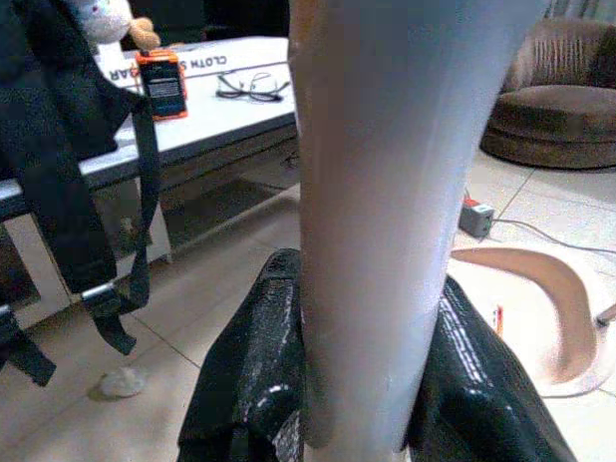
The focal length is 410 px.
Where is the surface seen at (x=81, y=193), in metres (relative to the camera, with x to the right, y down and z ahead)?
(-0.190, -0.032, 0.344)

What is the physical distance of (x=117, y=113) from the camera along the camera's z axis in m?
0.464

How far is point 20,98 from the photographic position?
30.1 centimetres

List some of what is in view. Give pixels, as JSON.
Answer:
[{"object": "pale broom handle", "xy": [392, 192]}]

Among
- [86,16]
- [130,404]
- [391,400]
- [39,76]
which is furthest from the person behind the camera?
[130,404]

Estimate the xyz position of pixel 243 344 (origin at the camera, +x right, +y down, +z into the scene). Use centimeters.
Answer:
(-1.0, 1.8, 6.5)

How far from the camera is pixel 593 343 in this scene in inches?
19.07

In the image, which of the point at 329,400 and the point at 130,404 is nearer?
the point at 329,400

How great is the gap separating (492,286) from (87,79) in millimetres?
613

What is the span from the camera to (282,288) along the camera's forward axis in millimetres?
71

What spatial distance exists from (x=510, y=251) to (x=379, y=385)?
64.5 centimetres

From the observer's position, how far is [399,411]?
0.064 meters

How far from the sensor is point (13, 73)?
0.973ft

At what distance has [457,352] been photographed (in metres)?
0.060

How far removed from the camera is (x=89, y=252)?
1.181 ft

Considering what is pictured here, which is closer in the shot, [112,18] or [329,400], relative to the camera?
[329,400]

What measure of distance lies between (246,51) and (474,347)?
0.951 m

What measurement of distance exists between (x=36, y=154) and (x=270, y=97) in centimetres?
40.8
